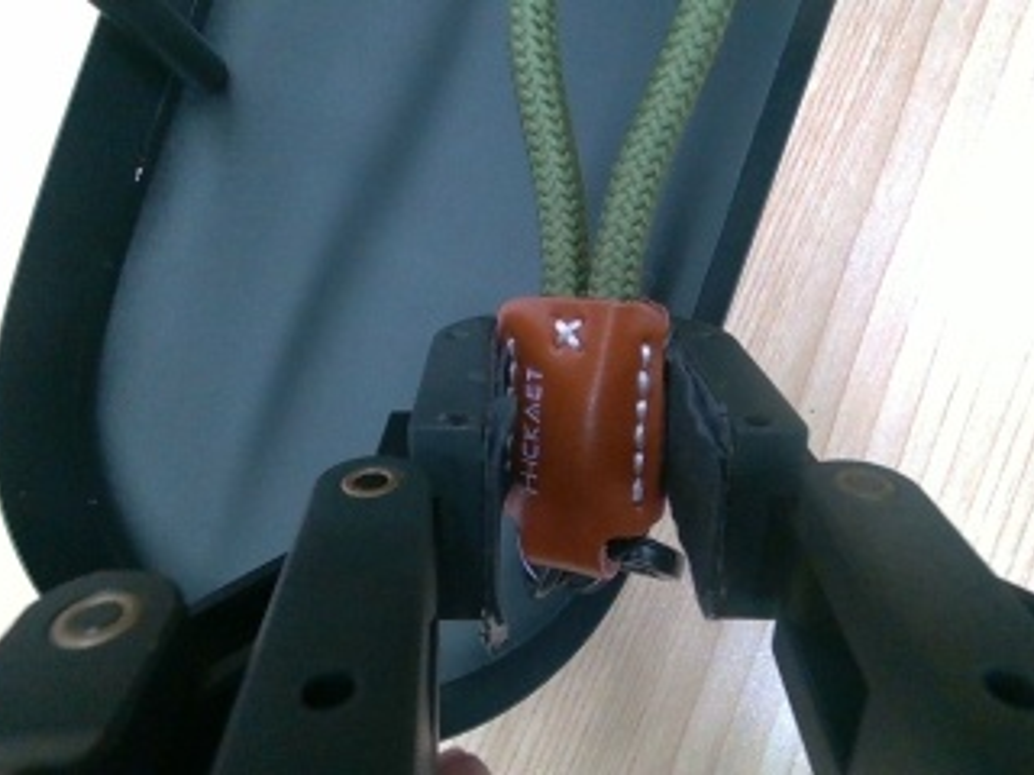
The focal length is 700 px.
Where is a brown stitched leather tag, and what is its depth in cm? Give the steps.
Position in the image: (583, 347)
Edges: (583, 298), (583, 573)
Size in pixels = 573 − 298 = 275 px
True size ≈ 3.7 cm
Depth = focal length × true size / size in pixels = 700 × 3.7 / 275 = 9.4 cm
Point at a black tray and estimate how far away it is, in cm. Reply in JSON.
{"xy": [289, 217], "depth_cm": 18.5}
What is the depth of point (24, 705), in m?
0.050
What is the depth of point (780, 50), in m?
0.183
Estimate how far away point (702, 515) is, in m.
0.084
